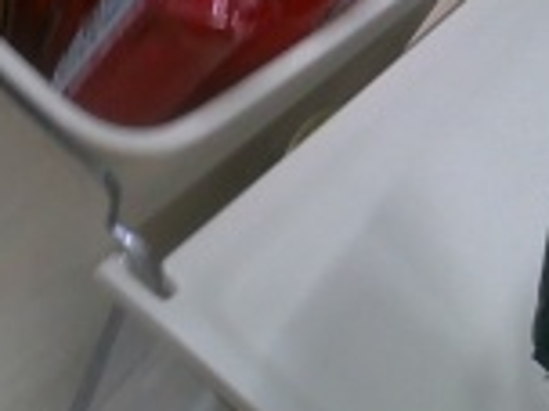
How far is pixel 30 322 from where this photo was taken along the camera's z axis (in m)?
0.13

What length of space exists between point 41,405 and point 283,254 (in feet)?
0.22

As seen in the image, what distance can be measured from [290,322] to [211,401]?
0.05m

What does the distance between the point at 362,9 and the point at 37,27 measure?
6.2 cm

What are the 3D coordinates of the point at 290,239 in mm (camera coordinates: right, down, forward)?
(2, 5, 116)

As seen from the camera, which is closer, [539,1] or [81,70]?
[81,70]

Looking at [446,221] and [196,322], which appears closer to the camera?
[196,322]

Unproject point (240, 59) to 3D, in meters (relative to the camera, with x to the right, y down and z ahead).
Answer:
(-0.005, -0.021, 0.110)

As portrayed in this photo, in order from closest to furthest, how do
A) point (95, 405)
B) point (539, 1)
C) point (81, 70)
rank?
point (81, 70) < point (95, 405) < point (539, 1)

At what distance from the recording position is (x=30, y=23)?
14.5 centimetres

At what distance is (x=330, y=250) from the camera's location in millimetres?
119

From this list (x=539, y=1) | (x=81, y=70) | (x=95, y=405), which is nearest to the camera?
(x=81, y=70)

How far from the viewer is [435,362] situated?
0.386ft

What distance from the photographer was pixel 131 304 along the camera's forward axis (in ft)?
0.32

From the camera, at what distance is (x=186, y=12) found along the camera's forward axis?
0.10m

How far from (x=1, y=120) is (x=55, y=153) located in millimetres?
11

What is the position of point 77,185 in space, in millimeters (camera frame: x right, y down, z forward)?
(-25, -3, 98)

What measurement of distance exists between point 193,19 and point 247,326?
4.1 centimetres

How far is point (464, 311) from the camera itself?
0.11 m

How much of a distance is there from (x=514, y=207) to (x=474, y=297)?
0.03 metres

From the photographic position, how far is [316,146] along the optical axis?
5.08 inches

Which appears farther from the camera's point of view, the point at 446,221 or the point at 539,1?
the point at 539,1

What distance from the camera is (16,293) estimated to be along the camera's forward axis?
0.426 ft
